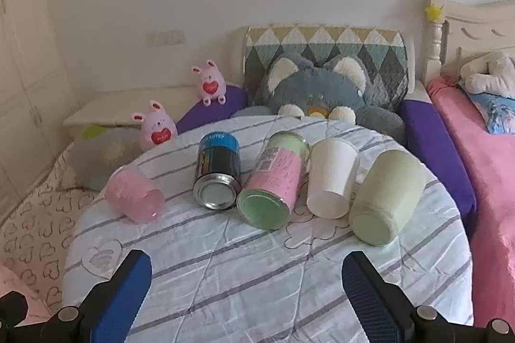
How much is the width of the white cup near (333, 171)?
It's about 56 mm across.
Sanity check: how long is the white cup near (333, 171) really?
It measures roughly 104 mm.
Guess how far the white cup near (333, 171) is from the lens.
The white cup near (333, 171) sits about 335 mm away.
